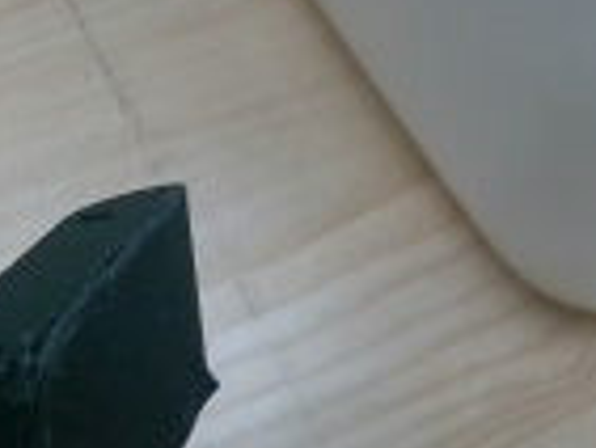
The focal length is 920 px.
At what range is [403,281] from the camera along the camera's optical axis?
0.22 metres

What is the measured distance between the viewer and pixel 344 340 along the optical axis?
0.21 metres

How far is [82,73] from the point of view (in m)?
0.26

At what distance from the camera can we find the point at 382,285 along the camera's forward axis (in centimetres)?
21.9

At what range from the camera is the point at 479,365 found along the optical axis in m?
0.21

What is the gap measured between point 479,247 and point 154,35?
10.7 cm

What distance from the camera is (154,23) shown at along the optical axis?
0.874 ft

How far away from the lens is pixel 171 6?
27.0 centimetres

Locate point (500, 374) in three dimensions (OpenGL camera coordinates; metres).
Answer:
(0.046, -0.034, -0.205)

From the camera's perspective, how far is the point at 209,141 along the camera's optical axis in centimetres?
24.3

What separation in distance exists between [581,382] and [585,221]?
4.3cm

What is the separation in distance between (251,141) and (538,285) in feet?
0.27

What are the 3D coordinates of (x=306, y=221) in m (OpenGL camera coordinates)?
(0.003, 0.000, -0.229)

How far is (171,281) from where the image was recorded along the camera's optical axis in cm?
10.2

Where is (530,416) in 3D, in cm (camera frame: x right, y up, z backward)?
(5.2, -4.3, -19.9)

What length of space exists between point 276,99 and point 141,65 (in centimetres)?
3.7

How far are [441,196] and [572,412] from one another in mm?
65

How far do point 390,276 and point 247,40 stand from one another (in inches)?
3.29
